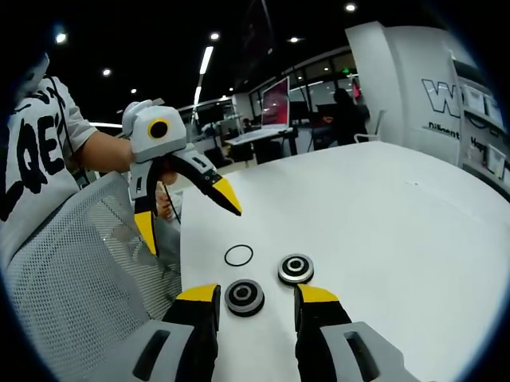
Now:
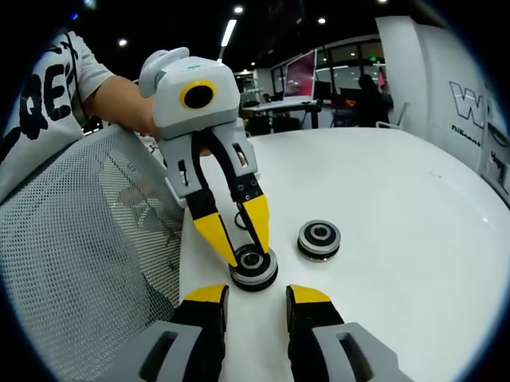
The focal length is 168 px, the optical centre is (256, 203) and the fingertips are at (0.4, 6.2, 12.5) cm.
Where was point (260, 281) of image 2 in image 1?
[250, 308]
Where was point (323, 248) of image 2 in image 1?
[299, 277]
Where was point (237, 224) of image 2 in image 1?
[227, 261]
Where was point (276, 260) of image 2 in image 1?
[261, 291]
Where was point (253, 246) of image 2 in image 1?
[242, 281]
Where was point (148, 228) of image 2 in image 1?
[143, 262]
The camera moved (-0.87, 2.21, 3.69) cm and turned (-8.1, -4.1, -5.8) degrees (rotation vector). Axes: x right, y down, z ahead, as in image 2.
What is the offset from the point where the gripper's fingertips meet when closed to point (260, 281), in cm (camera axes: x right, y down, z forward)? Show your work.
Match in image 1: (250, 308)
Lens distortion: too large to triangulate
Estimated depth ≈ 12.3 cm
Right of the camera ≈ 0.3 cm
Down from the camera ≈ 6.1 cm
From the fingertips = (right, down, depth) - fingertips = (0.3, 6.1, 12.3) - (0.4, 6.2, 12.5) = (-0.1, -0.1, -0.2) cm
Between the fingers? yes
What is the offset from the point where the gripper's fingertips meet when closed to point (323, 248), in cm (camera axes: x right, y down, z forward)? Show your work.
Match in image 1: (299, 277)
Lens distortion: too large to triangulate
Estimated depth ≈ 13.8 cm
Right of the camera ≈ 6.0 cm
Down from the camera ≈ 4.0 cm
From the fingertips = (right, down, depth) - fingertips = (6.0, 4.0, 13.8) - (0.4, 6.2, 12.5) = (5.6, -2.2, 1.3) cm
Between the fingers? no
